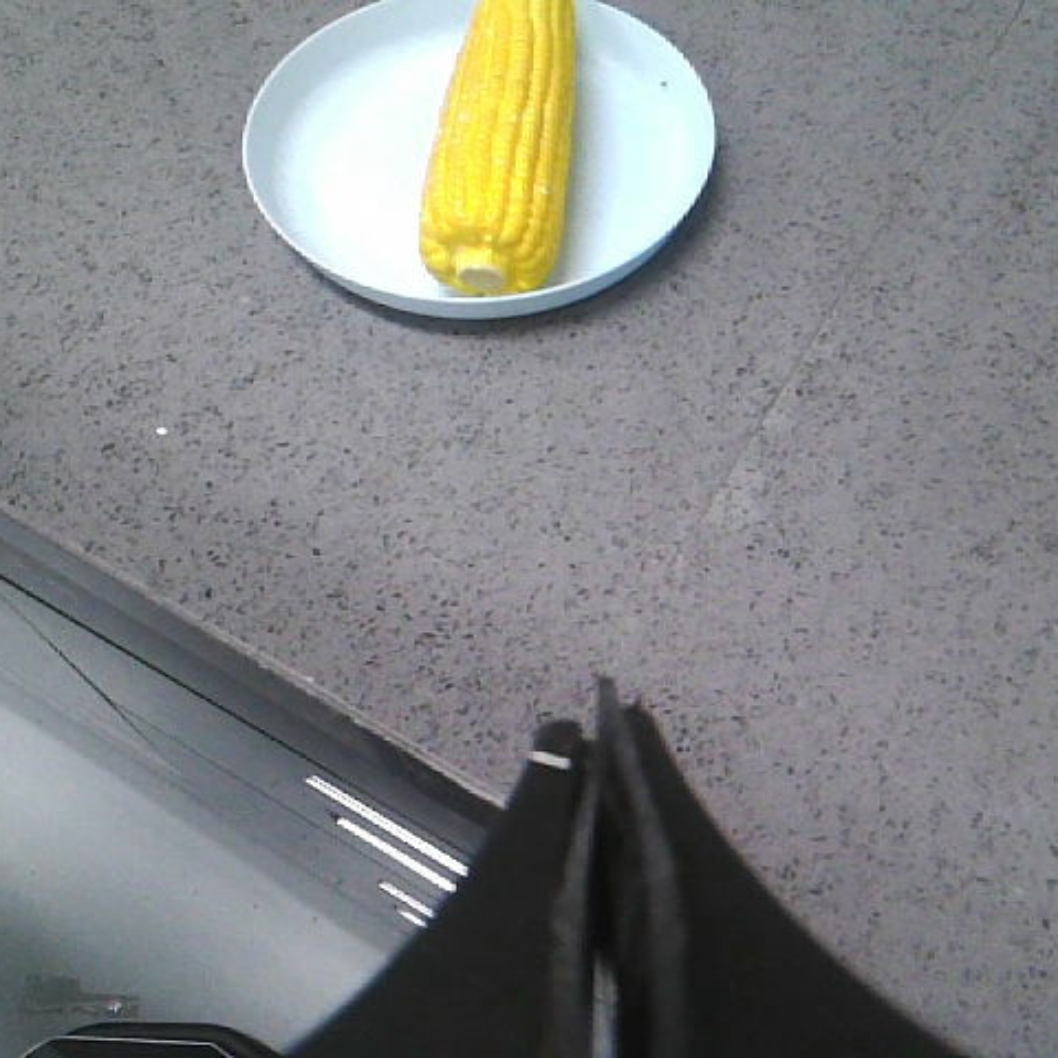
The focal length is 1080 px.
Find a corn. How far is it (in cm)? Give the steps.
Pixel: (497, 137)
Endpoints: (437, 138), (571, 153)
Apparent size = sqrt((571 - 437)^2 + (153 - 138)^2) = 135 px
Real size: about 4.9 cm
Distance from the camera = focal length * real size / apparent size = 1080 * 4.9 / 135 = 39.2 cm
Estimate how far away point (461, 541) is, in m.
0.352
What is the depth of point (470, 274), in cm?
37.7
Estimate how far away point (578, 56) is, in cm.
47.1
